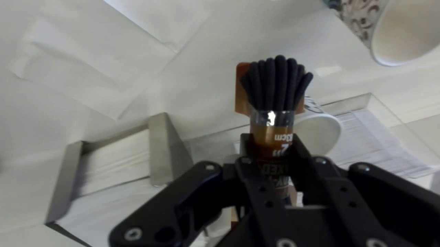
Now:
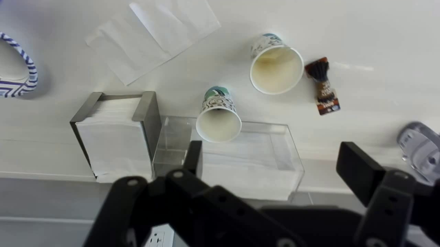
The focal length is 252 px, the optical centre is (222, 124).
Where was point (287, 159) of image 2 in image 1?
[403, 152]
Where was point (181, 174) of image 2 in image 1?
on the gripper
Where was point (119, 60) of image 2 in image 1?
[88, 83]
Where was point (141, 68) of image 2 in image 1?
[131, 85]
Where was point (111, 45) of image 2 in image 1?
[64, 62]
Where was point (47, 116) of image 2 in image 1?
[15, 197]
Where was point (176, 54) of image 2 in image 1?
[184, 42]
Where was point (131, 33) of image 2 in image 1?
[90, 29]
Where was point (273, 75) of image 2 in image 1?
[392, 25]
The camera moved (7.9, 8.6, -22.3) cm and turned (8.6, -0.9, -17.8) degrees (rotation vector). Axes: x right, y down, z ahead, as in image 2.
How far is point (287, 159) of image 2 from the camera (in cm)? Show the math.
Match in image 1: (403, 152)
Lens distortion: small
Corrected for the turn = (403, 152) rotated by (-8.6, 0.9, 17.8) degrees = (393, 250)
Parallax in x = 393 - 287 = 106 px
Pixels from centre = 393 - 222 = 171 px
Depth = (focal length * move right - pixels from centre * move ahead) / parallax = (252 * 7.9 - 171 * (-22.3)) / 106 = (1990.8 - (-3813.3)) / 106 = 5804.1 / 106 = 54.8 cm
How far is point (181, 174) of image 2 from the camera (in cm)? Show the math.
Match in image 1: it moves with the camera, so can't triangulate
Depth by eye ~ 11.5 cm
